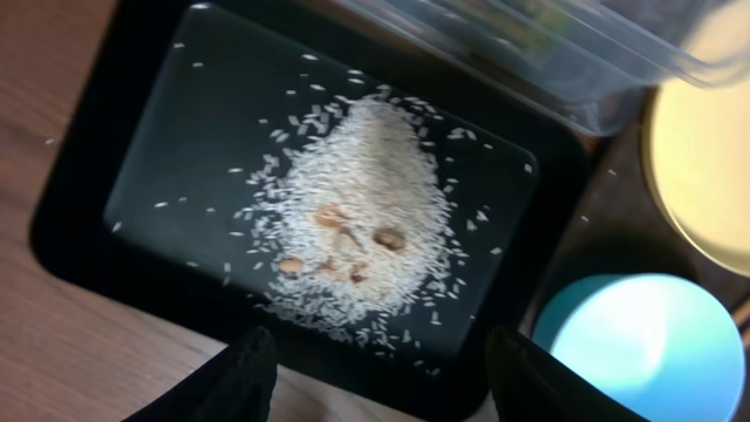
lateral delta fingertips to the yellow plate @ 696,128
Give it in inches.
From here, 8.5 inches right.
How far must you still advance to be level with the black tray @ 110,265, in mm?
124 millimeters in the pointing direction.
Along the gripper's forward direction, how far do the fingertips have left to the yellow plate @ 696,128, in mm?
It's 184 millimeters.
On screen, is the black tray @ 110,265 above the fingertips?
Yes.
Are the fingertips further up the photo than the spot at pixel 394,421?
Yes.
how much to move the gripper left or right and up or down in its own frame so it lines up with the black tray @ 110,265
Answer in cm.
You'd move 16.5 centimeters left and 6.0 centimeters down.
